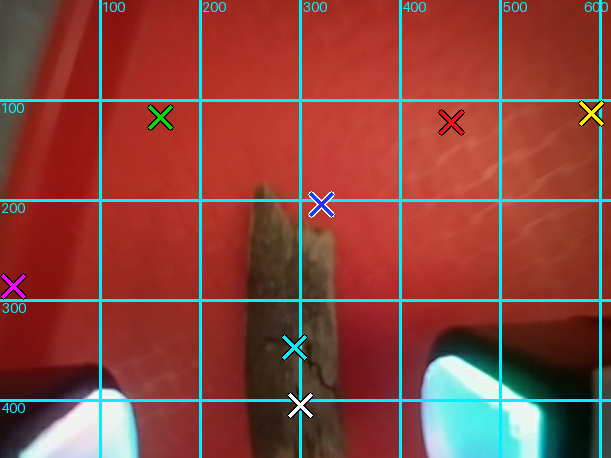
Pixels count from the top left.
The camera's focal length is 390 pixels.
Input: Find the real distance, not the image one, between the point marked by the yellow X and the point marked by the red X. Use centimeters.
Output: Roughly 3.6 centimetres.
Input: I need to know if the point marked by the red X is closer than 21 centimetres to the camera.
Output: Yep.
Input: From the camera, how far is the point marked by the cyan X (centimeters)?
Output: I'd estimate 9.3 centimetres.
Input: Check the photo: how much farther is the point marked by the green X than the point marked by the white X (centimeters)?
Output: 2.0 centimetres more distance.
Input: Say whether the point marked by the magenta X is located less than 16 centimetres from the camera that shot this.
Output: Yep.
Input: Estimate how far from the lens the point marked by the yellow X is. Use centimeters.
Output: Its depth is about 10.0 centimetres.
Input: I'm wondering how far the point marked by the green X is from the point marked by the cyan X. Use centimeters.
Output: Around 7.6 centimetres, point to point.
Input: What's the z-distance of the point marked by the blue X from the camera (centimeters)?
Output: 10.7 centimetres or so.
